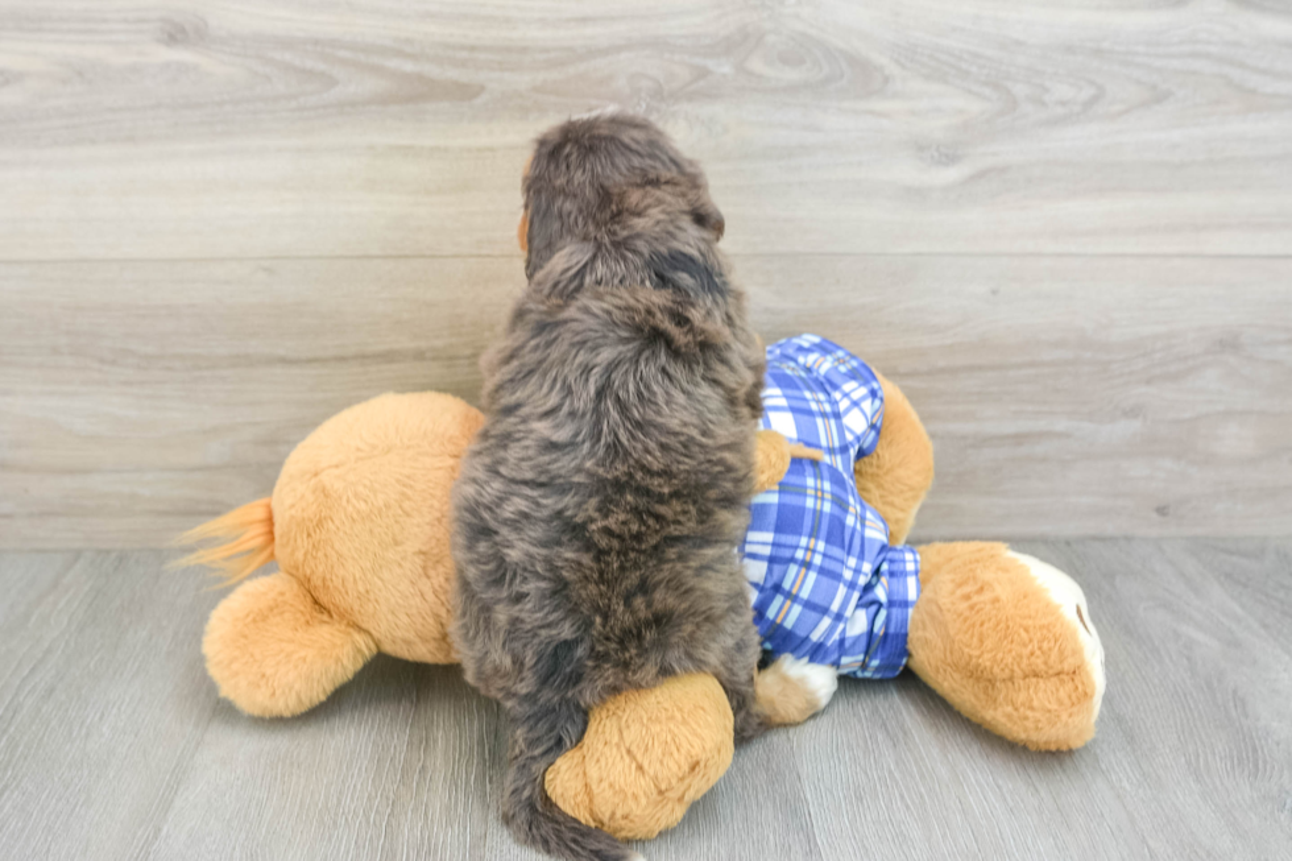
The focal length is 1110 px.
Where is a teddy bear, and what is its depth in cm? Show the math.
Location: (790, 559)
Endpoints: (183, 559), (1086, 605)
Apparent size = sqrt((1086 - 183)^2 + (605 - 559)^2) = 904 px
Real size ≈ 45.0 cm
Depth = focal length * real size / apparent size = 1110 * 45.0 / 904 = 55.3 cm
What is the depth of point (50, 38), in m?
0.599
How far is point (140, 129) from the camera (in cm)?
61.6
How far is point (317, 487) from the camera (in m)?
0.549
